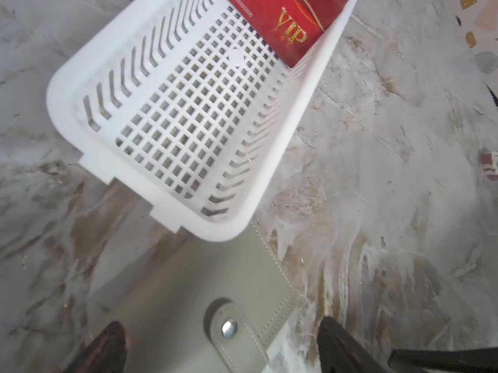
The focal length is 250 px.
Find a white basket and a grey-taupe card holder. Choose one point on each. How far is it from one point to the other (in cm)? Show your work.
White basket: at (178, 118), depth ≈ 16.2 cm
Grey-taupe card holder: at (204, 314), depth ≈ 14.3 cm
Gap in the image plane ≈ 11.0 cm
Depth gap = 16.2 - 14.3 = 1.9 cm
Total distance = √(gap in the image plane² + depth gap²) = √(11.0² + 1.9²) = 11.2 cm
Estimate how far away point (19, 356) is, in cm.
11.1
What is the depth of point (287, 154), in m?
0.201
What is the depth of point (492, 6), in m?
0.422
